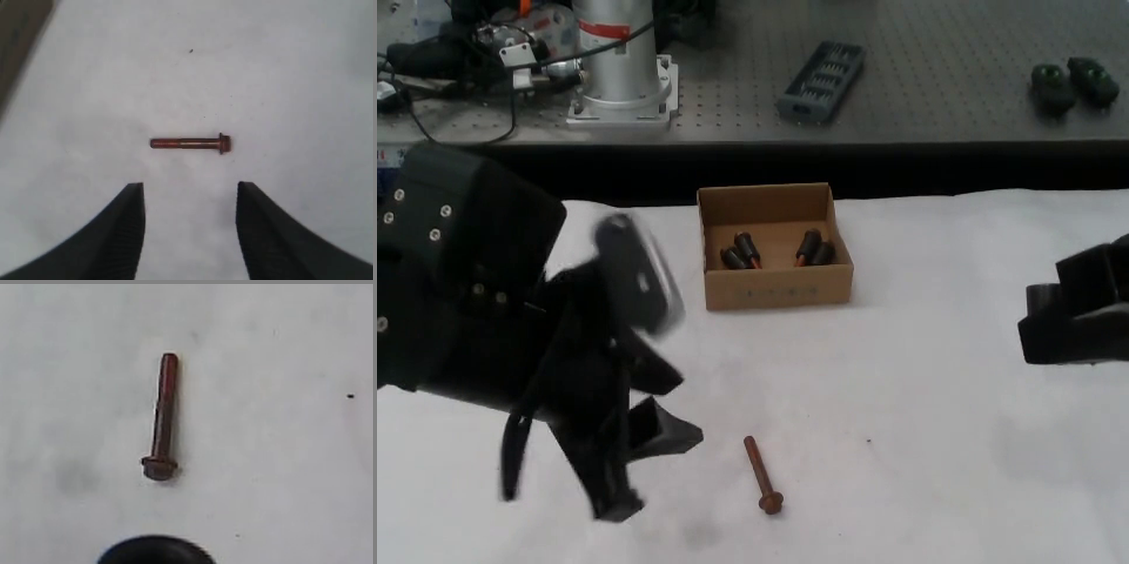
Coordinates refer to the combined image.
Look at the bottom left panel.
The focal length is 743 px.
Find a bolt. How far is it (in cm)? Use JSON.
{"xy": [162, 414], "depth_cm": 42.7}
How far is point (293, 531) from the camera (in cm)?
39.0
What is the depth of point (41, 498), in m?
0.450
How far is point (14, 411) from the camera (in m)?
0.472
